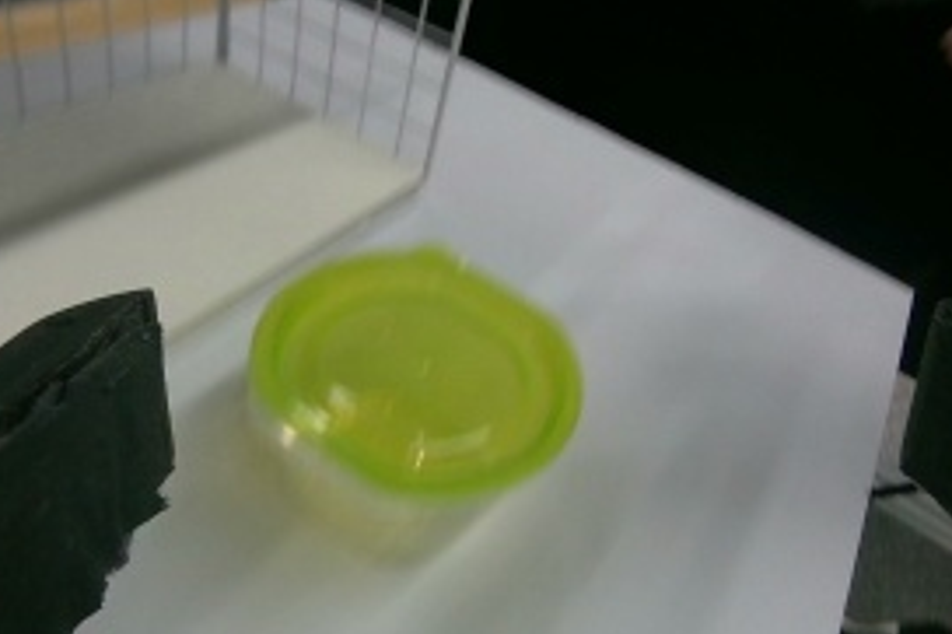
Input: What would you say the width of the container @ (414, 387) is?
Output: about 10.6 centimetres
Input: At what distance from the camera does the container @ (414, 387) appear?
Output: about 24.2 centimetres
